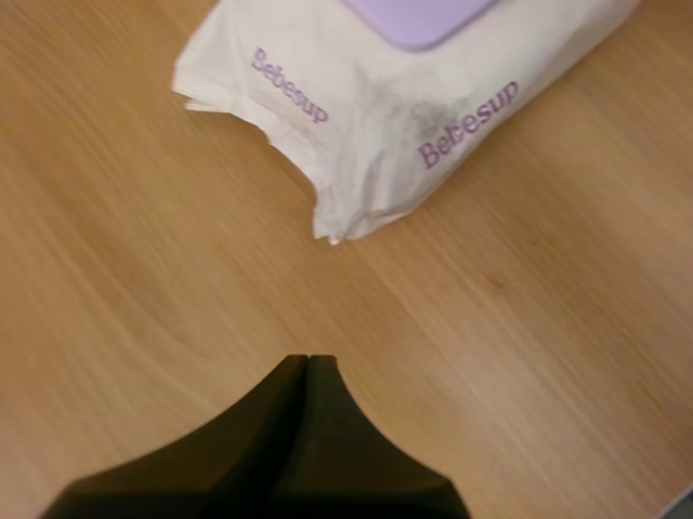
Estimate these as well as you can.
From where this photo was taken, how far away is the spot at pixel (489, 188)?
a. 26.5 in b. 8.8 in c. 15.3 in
b
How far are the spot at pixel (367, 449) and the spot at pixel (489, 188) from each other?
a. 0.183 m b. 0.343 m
a
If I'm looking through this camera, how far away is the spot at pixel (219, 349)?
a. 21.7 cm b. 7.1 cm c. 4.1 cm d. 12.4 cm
a
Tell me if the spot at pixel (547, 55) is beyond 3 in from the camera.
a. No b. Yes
b
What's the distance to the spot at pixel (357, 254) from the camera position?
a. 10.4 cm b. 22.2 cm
b
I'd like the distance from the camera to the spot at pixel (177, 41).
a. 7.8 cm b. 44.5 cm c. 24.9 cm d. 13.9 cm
c
